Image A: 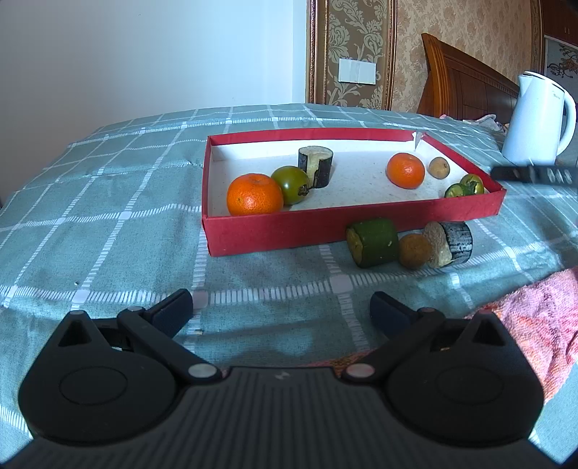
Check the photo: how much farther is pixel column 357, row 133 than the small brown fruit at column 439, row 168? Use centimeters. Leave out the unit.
6.3

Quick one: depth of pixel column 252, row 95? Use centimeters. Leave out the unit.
84.5

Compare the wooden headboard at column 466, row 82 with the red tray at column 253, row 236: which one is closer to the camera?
red tray

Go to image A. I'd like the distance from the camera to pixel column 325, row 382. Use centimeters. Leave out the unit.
5.7

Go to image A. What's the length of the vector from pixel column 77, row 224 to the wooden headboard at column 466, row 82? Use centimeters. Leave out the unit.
161.0

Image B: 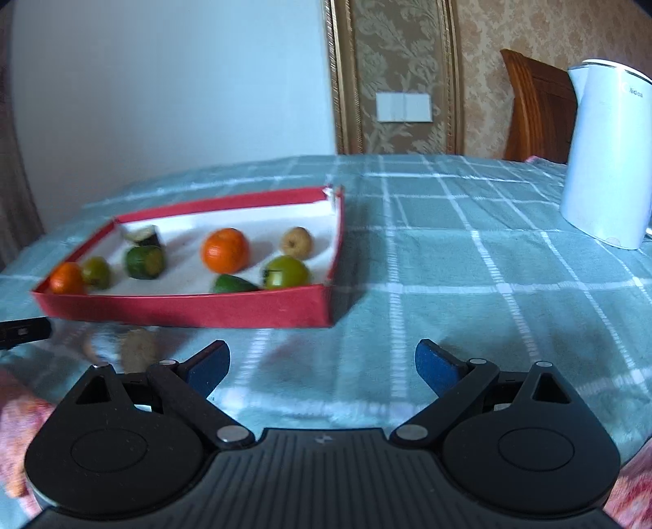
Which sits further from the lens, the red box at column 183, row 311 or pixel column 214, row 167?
pixel column 214, row 167

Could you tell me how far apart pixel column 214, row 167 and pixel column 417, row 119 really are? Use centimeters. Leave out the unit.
59.9

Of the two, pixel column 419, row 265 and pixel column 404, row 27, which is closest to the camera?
pixel column 419, row 265

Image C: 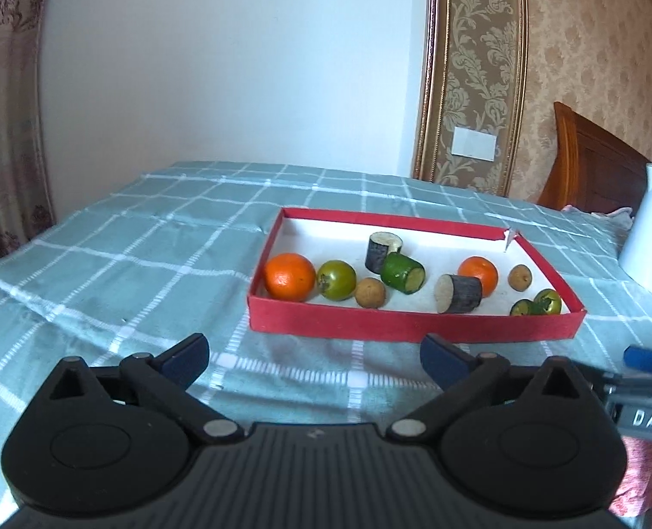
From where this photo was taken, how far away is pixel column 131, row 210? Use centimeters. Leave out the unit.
42.6

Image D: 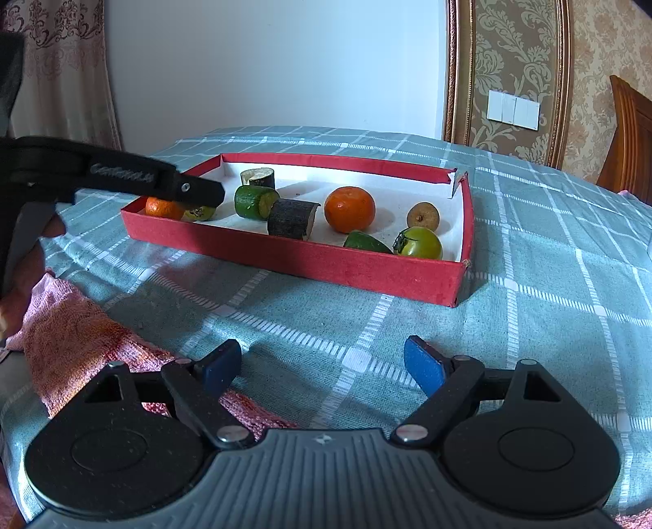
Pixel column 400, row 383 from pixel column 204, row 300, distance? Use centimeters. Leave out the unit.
13.7

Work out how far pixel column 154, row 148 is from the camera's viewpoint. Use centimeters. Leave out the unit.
101.2

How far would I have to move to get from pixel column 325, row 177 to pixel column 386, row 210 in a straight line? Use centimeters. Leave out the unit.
10.0

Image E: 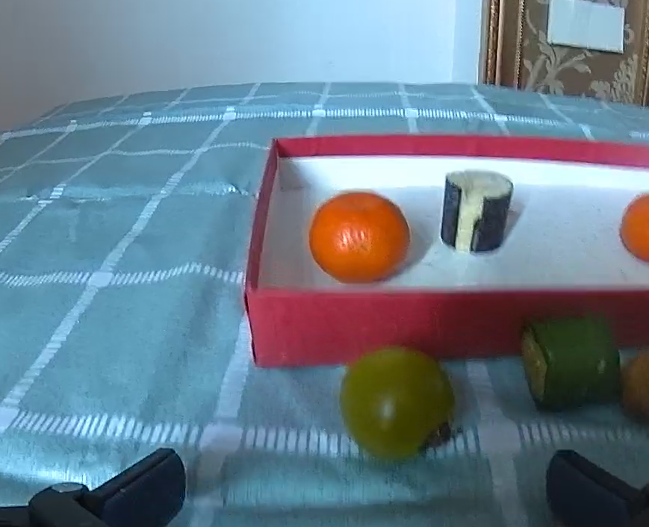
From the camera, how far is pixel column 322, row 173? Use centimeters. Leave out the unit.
35.3

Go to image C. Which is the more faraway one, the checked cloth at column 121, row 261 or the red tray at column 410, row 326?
checked cloth

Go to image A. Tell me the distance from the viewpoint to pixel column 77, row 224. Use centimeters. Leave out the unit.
21.6

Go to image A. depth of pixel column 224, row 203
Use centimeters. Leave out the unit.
24.1

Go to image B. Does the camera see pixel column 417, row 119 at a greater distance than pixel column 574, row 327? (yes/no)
yes

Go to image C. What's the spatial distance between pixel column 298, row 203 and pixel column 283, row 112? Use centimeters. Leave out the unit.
50.1

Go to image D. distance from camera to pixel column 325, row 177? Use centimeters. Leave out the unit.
35.6

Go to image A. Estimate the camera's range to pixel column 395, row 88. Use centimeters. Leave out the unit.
99.9

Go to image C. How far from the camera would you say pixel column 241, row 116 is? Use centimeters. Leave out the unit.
83.9

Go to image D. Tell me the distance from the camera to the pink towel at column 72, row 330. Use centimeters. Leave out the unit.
14.7

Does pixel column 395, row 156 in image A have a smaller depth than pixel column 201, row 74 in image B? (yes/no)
yes

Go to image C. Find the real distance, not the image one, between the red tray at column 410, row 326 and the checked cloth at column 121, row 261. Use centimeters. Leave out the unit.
30.1

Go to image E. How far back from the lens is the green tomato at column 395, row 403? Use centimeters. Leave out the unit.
15.0

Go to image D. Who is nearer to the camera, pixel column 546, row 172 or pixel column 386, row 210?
pixel column 386, row 210

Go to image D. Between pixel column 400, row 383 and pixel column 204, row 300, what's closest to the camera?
pixel column 400, row 383

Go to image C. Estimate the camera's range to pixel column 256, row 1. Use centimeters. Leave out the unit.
66.8

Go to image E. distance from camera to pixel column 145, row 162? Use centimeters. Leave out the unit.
42.7

